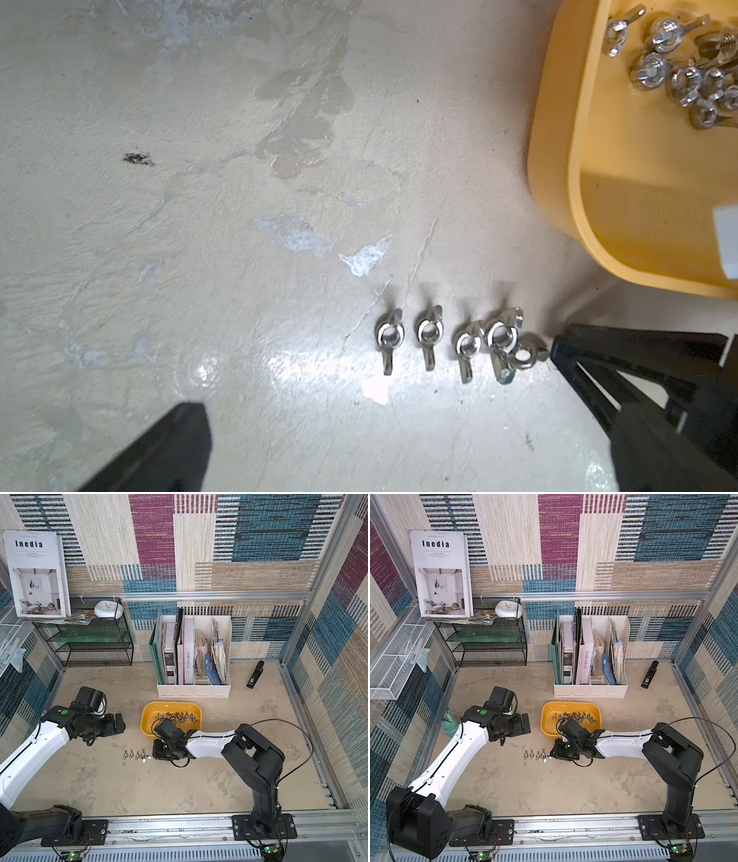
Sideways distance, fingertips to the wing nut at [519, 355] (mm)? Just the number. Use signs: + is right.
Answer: 62
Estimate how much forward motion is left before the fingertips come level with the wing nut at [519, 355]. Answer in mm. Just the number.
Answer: 124
